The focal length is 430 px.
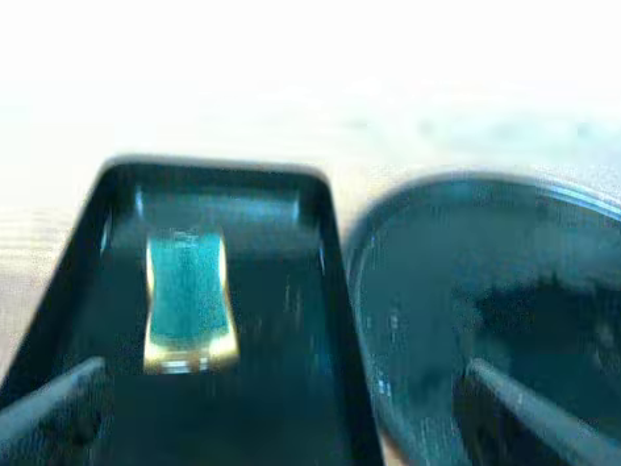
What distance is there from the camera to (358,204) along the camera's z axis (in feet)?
1.354

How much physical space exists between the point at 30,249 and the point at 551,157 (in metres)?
0.567

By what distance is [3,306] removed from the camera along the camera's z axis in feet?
0.898

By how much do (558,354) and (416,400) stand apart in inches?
4.74

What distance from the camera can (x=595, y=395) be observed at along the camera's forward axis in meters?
0.292

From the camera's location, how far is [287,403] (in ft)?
0.837

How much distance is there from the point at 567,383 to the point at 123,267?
32.2cm

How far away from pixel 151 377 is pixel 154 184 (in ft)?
0.561

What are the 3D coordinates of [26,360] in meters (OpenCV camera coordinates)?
(-0.154, 0.069, 0.221)

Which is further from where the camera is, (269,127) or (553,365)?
(269,127)

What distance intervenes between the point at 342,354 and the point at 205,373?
0.087 meters

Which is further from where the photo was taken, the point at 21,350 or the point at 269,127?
the point at 269,127

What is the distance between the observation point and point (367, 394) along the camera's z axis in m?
0.230

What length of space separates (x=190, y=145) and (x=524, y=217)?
347 mm

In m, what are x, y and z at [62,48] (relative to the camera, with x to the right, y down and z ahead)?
(-0.311, -0.232, 0.515)

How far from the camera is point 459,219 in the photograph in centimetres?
41.4

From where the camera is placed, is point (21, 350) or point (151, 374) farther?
point (151, 374)

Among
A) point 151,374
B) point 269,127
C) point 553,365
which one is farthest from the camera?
point 269,127

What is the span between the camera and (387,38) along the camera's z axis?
56.8cm

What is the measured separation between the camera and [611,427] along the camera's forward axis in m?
0.277

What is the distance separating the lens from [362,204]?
41.4 centimetres

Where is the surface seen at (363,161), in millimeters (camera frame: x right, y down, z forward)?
(58, -78, 473)

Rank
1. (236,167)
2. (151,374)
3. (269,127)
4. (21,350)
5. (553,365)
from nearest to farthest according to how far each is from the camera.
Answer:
(21,350)
(151,374)
(553,365)
(236,167)
(269,127)
